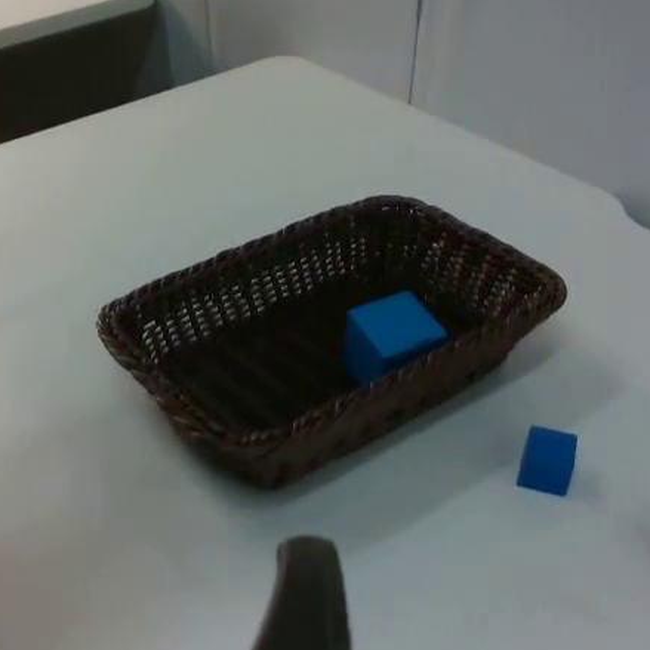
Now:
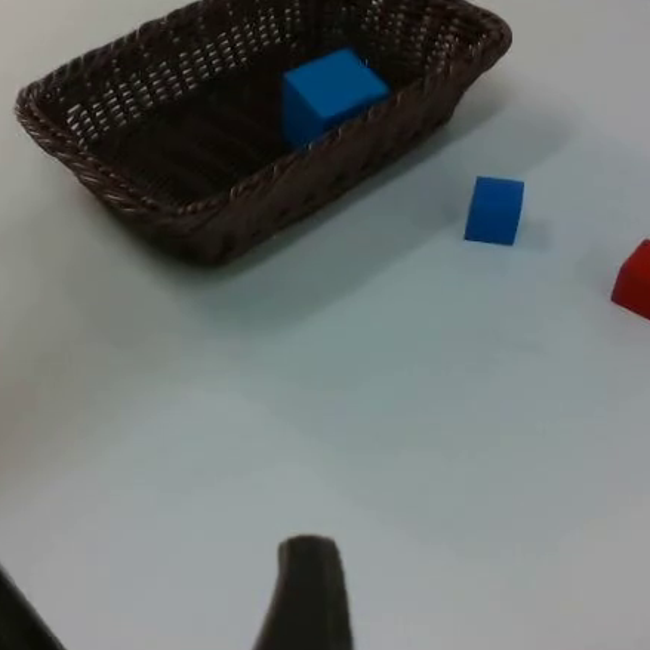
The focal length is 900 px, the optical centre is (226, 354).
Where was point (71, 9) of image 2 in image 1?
[152, 223]
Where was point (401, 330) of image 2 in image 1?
[453, 576]
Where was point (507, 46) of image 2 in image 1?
[561, 302]
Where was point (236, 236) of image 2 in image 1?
[293, 464]
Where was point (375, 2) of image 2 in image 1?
[435, 244]
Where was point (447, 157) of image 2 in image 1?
[501, 398]
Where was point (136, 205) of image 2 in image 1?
[202, 429]
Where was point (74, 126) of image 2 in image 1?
[148, 341]
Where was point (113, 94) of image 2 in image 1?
[186, 312]
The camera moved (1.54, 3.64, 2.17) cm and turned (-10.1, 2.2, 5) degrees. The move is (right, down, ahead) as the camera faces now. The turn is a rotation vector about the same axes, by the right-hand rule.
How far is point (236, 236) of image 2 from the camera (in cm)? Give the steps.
Same point in image 1: (293, 464)
Lens distortion: small
Corrected for the turn = (293, 464) rotated by (10.1, -2.2, -5) degrees = (260, 300)
Disparity in y = 300 - 236 = 64 px
Pixels from centre = 300 - 354 = -54 px
Depth = (focal length × move down - pixels from centre × move ahead) / disparity = (900 × 3.64 - (-54) × 2.17) / 64 = (3276 - (-117.18)) / 64 = 3393.18 / 64 = 53.0 cm
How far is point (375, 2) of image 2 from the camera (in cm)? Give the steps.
Same point in image 1: (435, 244)
Lens distortion: small
Corrected for the turn = (435, 244) rotated by (10.1, -2.2, -5) degrees = (389, 62)
Disparity in y = 62 - 2 = 60 px
Pixels from centre = 62 - 354 = -292 px
Depth = (focal length × move down - pixels from centre × move ahead) / disparity = (900 × 3.64 - (-292) × 2.17) / 60 = (3276 - (-633.64)) / 60 = 3909.64 / 60 = 65.2 cm
